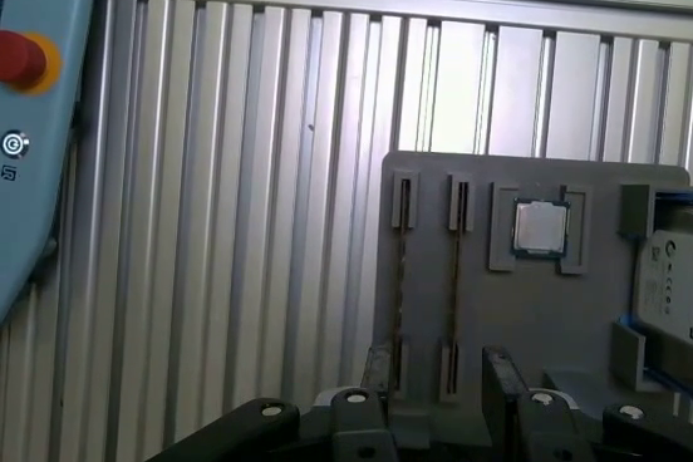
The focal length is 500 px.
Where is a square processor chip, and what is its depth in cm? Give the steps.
Position in the image: (540, 229)
Endpoints: (538, 255), (542, 202)
Size in the image = √((542 - 538)² + (255 - 202)²) = 53 px
Actual size ≈ 3.5 cm
Distance = focal length × actual size / size in the image = 500 × 3.5 / 53 = 33.0 cm
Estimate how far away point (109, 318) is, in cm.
34.0
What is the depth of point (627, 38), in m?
0.332
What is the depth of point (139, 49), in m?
0.336
